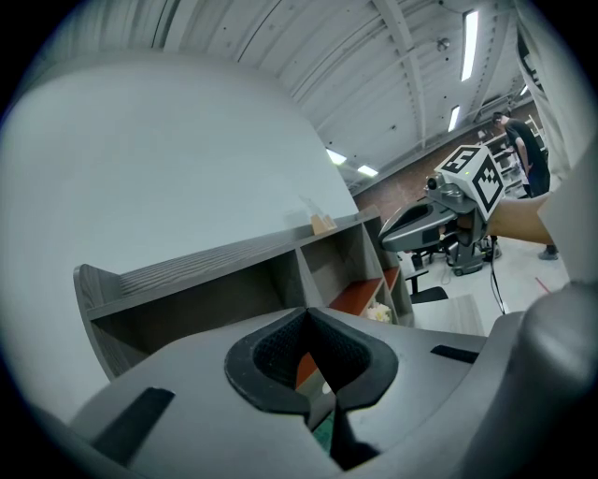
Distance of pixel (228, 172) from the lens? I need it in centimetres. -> Looks like 35.2 centimetres.
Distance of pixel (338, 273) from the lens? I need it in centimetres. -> It's about 51.0 centimetres away.
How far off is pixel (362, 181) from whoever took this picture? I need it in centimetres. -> 467.3 centimetres from the camera.
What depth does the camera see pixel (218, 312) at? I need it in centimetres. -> 24.4 centimetres, roughly.
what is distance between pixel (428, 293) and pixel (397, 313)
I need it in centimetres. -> About 71.9 centimetres.
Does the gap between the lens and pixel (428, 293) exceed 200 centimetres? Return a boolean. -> false
